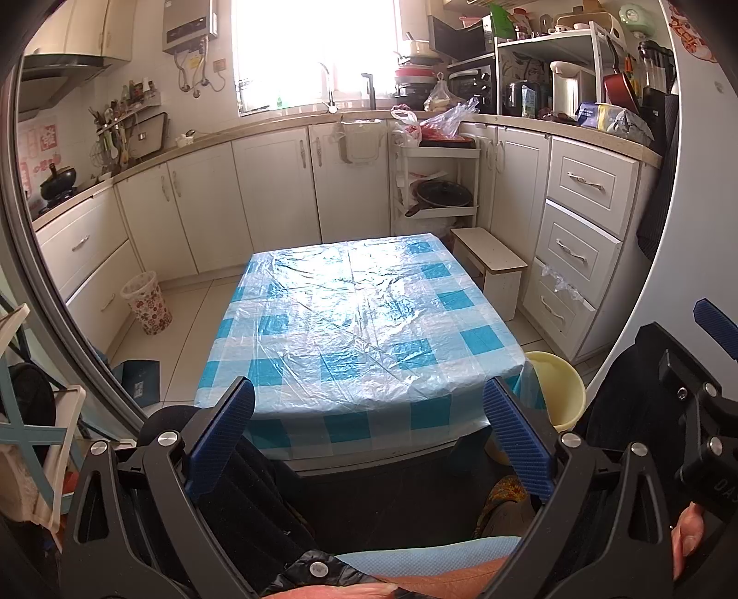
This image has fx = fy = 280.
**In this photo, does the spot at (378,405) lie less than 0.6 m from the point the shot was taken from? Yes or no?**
Yes.

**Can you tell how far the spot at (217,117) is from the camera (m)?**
1.336 m.

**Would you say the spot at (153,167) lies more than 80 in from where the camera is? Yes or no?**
No.

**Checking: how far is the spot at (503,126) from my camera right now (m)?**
0.858 m.

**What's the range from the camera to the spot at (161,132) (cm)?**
120.5 cm.

